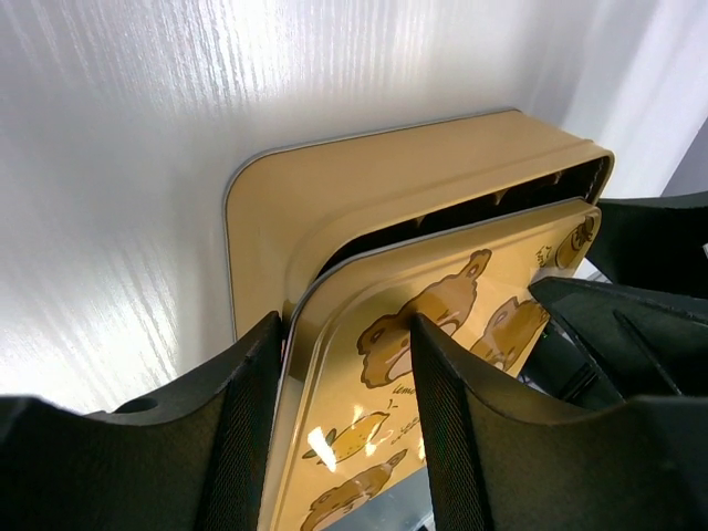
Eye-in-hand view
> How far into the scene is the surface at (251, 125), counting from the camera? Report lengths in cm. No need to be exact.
15 centimetres
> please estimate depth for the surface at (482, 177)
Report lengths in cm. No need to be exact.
16 centimetres
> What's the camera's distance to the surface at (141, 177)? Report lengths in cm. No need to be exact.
14 centimetres
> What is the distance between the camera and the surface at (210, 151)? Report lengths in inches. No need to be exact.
6 inches
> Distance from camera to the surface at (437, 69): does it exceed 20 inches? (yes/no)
no
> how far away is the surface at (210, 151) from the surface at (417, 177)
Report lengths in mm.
71 millimetres
